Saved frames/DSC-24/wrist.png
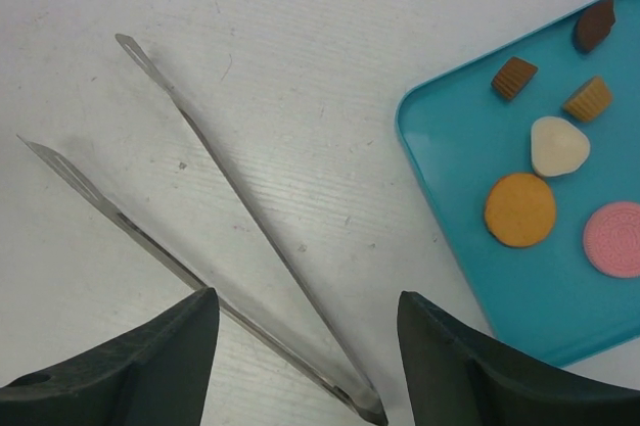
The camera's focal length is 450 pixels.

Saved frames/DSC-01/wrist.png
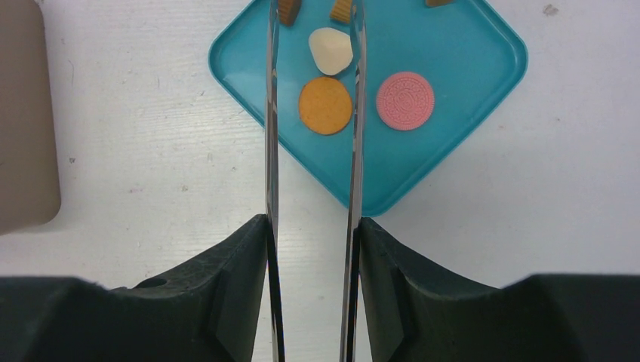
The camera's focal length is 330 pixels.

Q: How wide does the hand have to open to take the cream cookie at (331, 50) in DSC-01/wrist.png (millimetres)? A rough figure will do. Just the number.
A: 29
